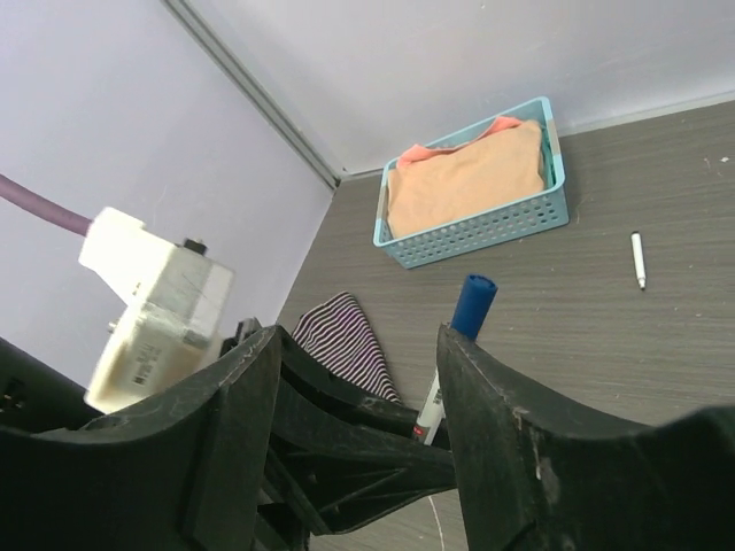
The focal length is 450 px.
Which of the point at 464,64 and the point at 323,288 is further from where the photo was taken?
the point at 323,288

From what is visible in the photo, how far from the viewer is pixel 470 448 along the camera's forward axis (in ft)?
0.341

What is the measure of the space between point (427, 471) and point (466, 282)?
3.91 inches

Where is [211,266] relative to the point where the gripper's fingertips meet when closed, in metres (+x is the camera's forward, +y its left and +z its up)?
(0.013, 0.052, 0.023)

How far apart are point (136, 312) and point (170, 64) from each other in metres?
0.822

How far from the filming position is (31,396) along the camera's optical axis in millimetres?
169

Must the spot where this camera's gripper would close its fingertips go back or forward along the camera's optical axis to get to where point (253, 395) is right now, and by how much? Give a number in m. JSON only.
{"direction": "back", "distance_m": 0.035}

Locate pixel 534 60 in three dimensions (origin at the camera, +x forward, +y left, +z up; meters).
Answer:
(0.684, -0.265, 0.337)

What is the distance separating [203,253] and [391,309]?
22.89 inches

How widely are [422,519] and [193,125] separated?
75.4 centimetres

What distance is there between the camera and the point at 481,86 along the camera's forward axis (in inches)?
29.76

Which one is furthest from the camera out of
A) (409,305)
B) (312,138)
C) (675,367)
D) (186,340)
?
(312,138)

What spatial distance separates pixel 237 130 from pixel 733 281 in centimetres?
83.6

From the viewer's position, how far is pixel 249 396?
4.40 inches

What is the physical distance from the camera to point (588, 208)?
24.99 inches

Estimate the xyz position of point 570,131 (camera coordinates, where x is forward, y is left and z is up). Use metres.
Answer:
(0.739, -0.345, 0.247)

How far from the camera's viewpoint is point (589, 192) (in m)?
0.649

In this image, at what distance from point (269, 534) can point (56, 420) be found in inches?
4.01

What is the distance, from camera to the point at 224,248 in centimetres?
88.6

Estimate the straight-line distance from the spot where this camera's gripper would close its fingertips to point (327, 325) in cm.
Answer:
62.9

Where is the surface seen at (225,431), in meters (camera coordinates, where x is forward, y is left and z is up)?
(0.092, 0.028, -0.031)

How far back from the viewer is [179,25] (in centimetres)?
81.4

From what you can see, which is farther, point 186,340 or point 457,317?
point 457,317

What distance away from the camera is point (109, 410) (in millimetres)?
148

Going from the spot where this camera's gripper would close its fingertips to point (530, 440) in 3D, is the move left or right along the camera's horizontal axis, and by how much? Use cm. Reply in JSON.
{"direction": "right", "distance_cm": 2.7}

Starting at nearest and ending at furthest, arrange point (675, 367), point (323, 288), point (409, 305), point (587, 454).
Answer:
point (587, 454), point (675, 367), point (409, 305), point (323, 288)

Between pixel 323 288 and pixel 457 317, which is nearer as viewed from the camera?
pixel 457 317
